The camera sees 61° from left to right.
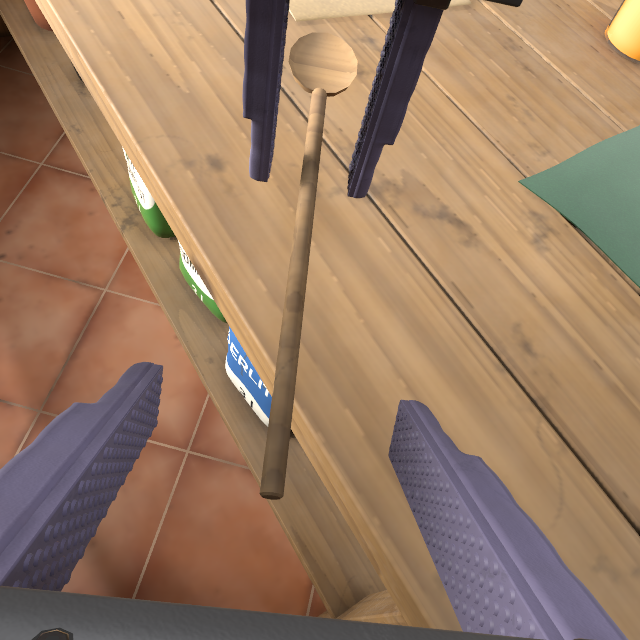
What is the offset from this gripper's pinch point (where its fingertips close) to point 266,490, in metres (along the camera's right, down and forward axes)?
(-0.006, 0.035, 0.015)

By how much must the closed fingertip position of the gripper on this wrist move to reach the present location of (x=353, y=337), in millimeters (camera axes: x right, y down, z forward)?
(39, -23, 172)

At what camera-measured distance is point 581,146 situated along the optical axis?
0.525m

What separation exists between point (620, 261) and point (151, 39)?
0.463 metres

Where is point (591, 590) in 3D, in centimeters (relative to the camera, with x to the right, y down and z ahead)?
(15.9, 15.8, 31.6)

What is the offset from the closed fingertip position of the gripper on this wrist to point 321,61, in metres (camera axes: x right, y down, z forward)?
(0.016, -0.213, 0.168)

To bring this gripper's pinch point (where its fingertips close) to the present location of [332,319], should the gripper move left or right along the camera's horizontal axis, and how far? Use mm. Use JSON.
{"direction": "right", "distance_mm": 24}

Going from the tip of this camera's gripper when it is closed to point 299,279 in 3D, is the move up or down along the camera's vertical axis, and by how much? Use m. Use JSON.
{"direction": "up", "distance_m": 0.055}

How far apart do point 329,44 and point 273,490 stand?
1.028 ft

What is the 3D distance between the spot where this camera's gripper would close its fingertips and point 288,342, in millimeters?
55

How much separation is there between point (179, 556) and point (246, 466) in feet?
0.727

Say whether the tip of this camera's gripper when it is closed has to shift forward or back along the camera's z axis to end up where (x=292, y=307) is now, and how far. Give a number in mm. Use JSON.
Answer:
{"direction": "forward", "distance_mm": 60}

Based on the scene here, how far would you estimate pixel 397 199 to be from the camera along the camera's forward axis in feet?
1.476

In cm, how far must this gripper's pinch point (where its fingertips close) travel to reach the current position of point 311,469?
75.8

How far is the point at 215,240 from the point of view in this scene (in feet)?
1.310

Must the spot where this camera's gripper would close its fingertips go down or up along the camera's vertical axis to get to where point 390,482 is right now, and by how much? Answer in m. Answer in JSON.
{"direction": "down", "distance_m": 0.064}

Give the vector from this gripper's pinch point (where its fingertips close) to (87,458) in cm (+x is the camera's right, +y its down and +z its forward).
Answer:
(-3.8, -0.3, -8.1)

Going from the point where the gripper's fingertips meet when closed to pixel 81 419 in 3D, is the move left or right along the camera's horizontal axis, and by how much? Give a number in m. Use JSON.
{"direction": "left", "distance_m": 0.047}

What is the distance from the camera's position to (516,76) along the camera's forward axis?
0.566m

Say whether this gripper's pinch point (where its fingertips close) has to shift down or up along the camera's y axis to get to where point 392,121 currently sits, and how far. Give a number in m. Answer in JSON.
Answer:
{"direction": "up", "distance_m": 0.133}
